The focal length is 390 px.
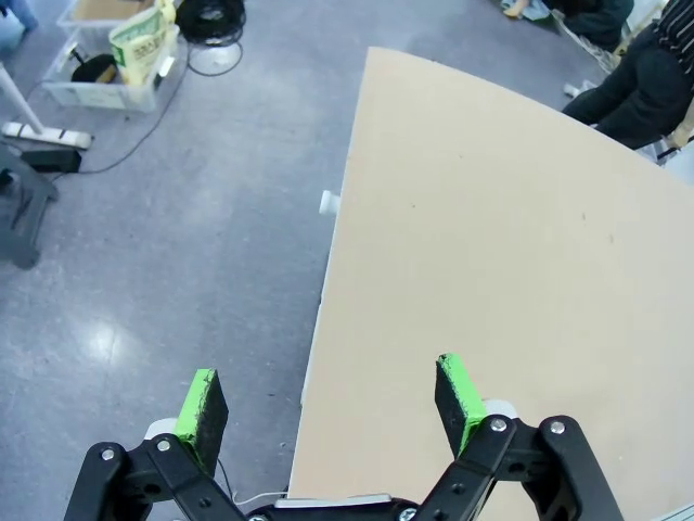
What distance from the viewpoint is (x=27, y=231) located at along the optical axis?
3.749 ft

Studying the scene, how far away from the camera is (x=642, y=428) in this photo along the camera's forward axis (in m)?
0.386

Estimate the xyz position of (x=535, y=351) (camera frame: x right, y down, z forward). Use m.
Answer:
(0.205, 0.092, 0.388)

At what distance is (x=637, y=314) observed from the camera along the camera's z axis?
43.0 cm

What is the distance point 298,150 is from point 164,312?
763 mm

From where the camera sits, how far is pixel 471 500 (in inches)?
2.79

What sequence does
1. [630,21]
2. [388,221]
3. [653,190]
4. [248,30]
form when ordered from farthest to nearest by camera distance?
1. [630,21]
2. [248,30]
3. [653,190]
4. [388,221]

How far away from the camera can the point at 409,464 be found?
0.333 meters

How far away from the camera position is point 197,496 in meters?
0.073

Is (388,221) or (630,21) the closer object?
(388,221)

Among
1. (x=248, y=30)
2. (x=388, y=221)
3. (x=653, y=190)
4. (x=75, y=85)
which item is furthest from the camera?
(x=248, y=30)

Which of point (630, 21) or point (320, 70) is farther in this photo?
point (630, 21)

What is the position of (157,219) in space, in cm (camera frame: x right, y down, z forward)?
(-67.6, -16.6, 129.3)

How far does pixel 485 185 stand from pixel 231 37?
1612 millimetres

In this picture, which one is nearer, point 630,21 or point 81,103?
point 81,103

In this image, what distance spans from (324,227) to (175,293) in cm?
56.5

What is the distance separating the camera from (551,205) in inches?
17.56

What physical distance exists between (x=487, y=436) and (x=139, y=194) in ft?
4.883

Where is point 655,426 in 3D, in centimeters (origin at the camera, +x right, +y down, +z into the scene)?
(42.8, 22.2, 39.0)

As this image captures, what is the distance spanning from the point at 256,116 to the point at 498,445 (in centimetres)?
155.7

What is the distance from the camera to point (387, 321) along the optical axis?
36.9 centimetres

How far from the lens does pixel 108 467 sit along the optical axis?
0.076 m

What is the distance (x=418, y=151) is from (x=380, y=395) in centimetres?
26.7
